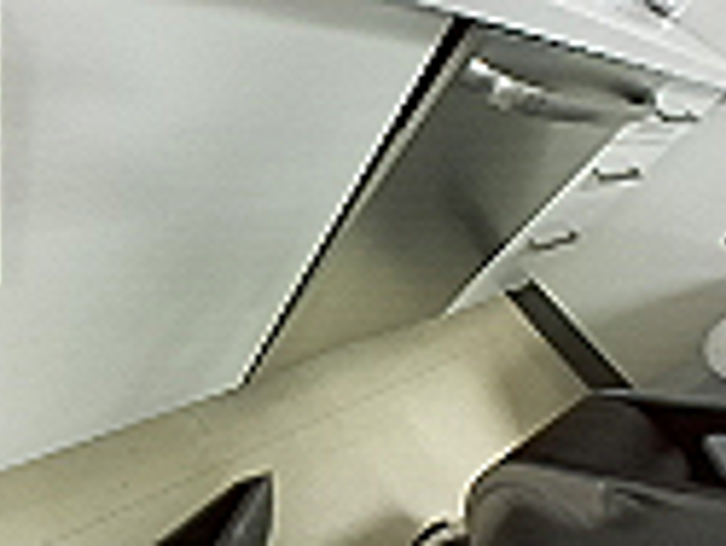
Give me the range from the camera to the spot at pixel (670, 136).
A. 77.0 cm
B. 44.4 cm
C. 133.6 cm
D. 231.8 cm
C
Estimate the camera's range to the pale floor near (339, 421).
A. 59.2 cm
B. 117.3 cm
B
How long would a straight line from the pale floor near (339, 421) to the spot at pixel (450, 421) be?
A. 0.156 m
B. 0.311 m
B
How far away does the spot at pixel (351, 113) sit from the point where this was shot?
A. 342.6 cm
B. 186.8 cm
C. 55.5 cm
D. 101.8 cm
C
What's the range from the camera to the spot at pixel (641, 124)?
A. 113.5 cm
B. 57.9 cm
A
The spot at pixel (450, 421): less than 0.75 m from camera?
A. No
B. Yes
A
